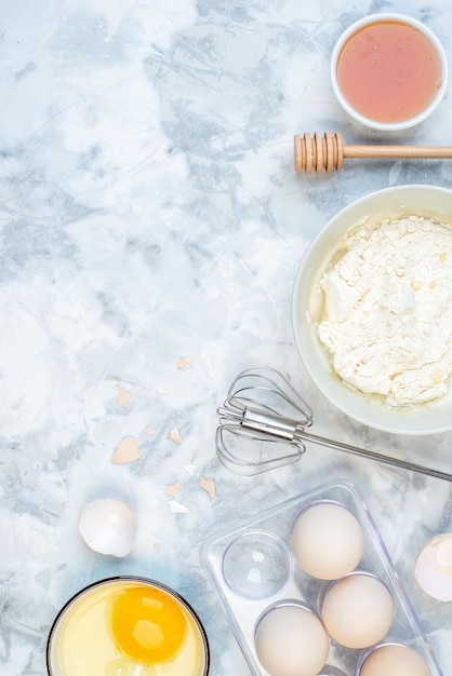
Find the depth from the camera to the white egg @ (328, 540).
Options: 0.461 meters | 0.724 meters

0.724 meters

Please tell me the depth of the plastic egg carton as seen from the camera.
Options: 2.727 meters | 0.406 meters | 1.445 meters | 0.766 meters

0.766 meters

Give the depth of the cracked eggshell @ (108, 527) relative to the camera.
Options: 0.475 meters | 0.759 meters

0.759 meters

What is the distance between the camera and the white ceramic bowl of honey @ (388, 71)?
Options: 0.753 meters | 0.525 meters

0.753 meters

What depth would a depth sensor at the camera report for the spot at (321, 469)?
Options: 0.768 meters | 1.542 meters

0.768 meters

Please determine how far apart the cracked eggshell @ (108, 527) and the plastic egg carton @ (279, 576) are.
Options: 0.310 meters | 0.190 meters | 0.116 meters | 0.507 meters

0.116 meters

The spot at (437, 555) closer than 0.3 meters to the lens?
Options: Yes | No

No

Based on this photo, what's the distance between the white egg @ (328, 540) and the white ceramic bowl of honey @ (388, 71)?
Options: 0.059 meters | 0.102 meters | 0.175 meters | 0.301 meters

0.301 meters

